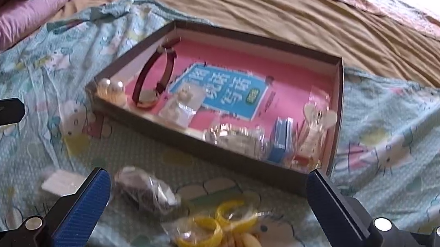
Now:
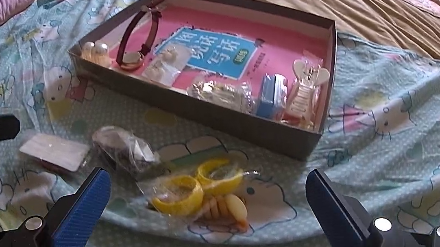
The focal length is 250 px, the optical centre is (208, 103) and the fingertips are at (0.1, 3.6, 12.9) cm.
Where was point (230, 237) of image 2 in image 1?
out of view
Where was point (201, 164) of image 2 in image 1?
[219, 205]
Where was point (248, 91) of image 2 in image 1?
[261, 134]
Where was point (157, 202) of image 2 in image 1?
[181, 241]
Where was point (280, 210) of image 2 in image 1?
[290, 245]
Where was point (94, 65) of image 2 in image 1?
[111, 104]
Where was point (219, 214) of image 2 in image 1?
out of view
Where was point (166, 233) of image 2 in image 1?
out of view
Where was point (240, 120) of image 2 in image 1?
[253, 163]
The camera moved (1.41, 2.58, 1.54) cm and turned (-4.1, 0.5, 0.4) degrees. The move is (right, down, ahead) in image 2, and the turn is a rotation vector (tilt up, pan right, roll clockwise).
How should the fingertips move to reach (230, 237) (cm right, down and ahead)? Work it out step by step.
In image 1: out of view, so can't triangulate
Estimated depth: about 15.9 cm
Right of the camera: about 1.6 cm
Down from the camera: about 9.6 cm
Offset = (right, down, depth) - fingertips = (1.6, 9.6, 15.9) - (0.1, 3.6, 12.9) = (1.5, 6.0, 3.0) cm
Would closing now pinch that exact spot? no
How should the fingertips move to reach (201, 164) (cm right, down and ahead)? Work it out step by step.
In image 1: (219, 205)
Lens distortion: too large to triangulate
Estimated depth: about 21.6 cm
Right of the camera = (x - centre x) * depth / focal length = (201 - 208) * 21.6 / 250 = -0.6 cm
Down from the camera = (y - centre y) * depth / focal length = (164 - 103) * 21.6 / 250 = 5.3 cm
Offset = (right, down, depth) - fingertips = (-0.6, 5.3, 21.6) - (0.1, 3.6, 12.9) = (-0.7, 1.7, 8.7) cm
Would closing now pinch that exact spot? no
